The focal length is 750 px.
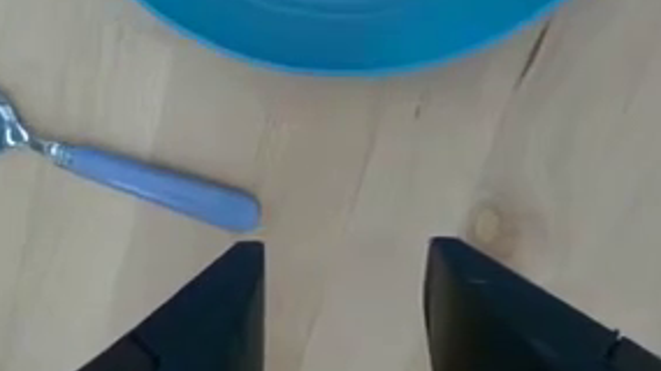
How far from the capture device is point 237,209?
336mm

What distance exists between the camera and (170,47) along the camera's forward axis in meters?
0.323

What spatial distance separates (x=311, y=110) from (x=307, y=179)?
31 mm

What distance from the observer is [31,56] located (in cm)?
32.5

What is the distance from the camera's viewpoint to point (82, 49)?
32.4 cm

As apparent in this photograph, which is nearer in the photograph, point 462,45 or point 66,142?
point 462,45

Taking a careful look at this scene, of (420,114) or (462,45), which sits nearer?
(462,45)

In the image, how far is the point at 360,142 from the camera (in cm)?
33.1

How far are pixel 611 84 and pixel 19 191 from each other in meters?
0.267

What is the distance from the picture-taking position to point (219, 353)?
0.076 m

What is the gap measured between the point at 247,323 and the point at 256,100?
239 mm

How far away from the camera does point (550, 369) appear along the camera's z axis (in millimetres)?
71

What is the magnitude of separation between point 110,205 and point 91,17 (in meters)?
0.086

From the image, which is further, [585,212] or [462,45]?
[585,212]

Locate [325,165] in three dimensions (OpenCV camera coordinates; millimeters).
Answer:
(-3, -9, 334)

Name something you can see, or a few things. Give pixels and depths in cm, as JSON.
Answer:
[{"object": "lilac-handled spoon", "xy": [80, 158], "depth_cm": 33.3}]

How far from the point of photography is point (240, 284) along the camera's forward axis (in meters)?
0.091

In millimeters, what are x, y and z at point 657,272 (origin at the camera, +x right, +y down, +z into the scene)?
(141, 37, 343)
